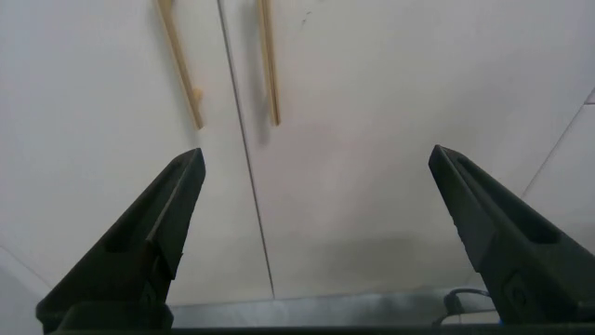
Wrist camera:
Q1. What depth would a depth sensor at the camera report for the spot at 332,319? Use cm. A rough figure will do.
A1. Approx. 71 cm

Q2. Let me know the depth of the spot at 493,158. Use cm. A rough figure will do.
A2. Approx. 40 cm

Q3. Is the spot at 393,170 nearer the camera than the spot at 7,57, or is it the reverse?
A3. The spot at 7,57

